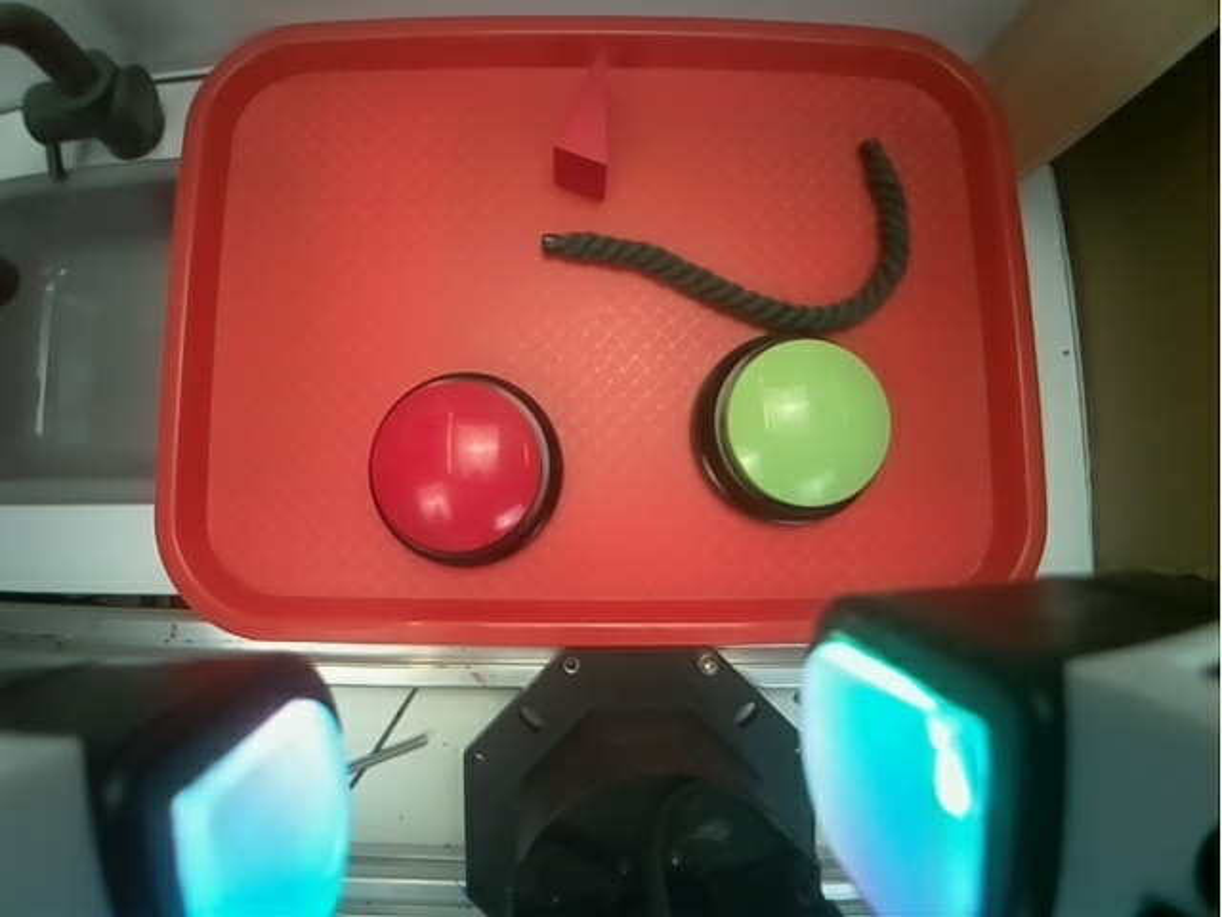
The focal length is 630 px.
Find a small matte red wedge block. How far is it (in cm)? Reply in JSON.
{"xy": [585, 142], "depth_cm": 28.1}
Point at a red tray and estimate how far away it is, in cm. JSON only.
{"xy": [287, 211], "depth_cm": 30.3}
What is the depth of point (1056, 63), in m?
0.265
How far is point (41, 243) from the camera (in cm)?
31.1
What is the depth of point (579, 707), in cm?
25.2
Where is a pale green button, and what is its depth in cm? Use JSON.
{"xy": [799, 425], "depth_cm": 26.1}
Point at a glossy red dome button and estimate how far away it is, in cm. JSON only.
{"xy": [463, 469], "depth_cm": 26.0}
